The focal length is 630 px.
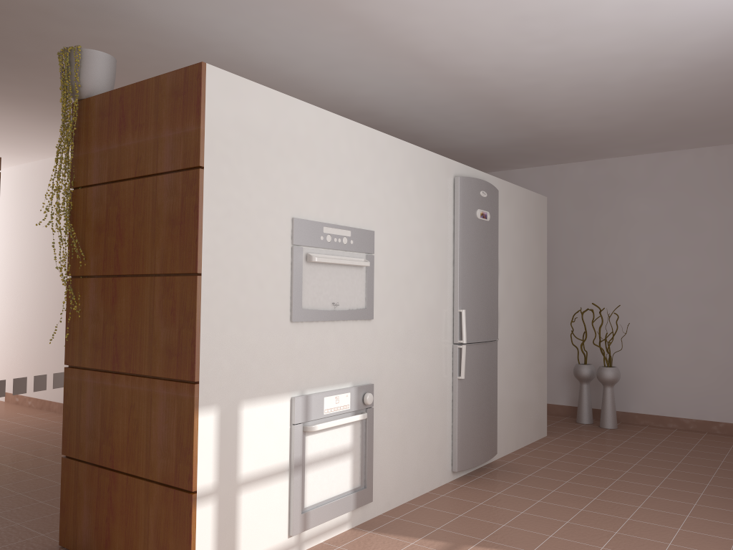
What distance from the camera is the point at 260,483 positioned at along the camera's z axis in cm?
260

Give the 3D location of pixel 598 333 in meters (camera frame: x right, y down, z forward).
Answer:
(2.10, 0.53, 5.75)

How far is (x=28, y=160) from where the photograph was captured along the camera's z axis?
650 cm

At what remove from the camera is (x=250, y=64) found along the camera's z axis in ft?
12.3

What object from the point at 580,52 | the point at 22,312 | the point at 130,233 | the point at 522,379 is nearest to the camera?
the point at 130,233

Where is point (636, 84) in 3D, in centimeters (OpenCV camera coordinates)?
(171, -121, 404)

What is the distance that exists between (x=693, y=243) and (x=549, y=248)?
1310mm

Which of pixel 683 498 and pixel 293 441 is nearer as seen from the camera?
pixel 293 441

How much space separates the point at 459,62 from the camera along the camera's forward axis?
12.1 feet

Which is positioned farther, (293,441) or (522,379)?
(522,379)

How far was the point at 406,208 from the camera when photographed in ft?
11.6

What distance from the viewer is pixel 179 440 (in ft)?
7.79

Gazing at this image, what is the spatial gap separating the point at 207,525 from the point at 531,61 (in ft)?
9.69

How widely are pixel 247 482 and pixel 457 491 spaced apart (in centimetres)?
160

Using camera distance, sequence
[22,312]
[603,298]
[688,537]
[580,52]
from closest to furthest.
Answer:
[688,537] < [580,52] < [603,298] < [22,312]

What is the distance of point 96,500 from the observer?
105 inches

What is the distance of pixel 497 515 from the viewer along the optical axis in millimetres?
3306

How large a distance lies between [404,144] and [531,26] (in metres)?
0.88

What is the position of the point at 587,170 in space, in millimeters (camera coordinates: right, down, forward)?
(2161, -1026, 6211)

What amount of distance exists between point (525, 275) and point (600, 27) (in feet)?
7.04

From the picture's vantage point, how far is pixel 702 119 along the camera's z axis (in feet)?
15.7

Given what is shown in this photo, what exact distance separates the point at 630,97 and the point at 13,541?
439 cm

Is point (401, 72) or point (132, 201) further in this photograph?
point (401, 72)
